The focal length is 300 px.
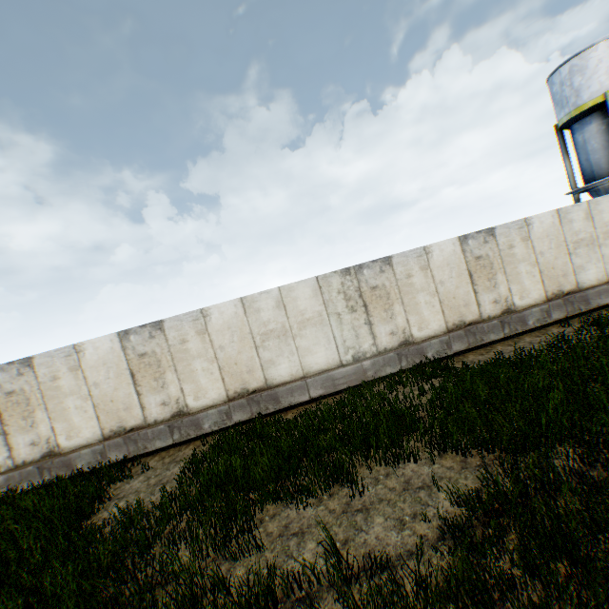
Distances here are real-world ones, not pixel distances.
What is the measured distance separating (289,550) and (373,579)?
4.12 feet

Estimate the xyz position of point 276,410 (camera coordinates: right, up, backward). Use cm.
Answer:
(-91, -342, -983)

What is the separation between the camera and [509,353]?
902 centimetres

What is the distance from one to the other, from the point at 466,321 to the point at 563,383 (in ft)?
14.4

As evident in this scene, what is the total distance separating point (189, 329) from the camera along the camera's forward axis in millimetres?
9125

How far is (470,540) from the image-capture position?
10.6 ft

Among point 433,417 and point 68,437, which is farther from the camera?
point 68,437

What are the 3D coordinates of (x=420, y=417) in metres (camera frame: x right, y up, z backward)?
(2.35, -2.29, -6.19)

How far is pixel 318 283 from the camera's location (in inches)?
375

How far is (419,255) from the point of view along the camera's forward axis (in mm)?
9875

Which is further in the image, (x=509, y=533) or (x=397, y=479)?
(x=397, y=479)

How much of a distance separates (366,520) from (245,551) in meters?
1.73

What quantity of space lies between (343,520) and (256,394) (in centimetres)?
529

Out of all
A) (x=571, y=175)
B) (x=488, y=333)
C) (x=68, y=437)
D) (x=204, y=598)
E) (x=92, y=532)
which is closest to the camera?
(x=204, y=598)

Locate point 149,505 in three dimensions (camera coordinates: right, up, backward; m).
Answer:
(-3.21, -4.18, -6.33)

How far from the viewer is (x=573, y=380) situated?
19.7ft

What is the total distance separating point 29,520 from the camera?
6453 millimetres

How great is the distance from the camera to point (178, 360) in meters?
9.09

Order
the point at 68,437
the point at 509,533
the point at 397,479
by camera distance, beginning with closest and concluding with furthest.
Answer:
the point at 509,533 → the point at 397,479 → the point at 68,437

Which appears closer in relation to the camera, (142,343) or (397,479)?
(397,479)

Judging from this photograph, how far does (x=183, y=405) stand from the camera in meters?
9.10

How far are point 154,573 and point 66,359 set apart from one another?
677 centimetres

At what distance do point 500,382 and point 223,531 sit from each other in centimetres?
629
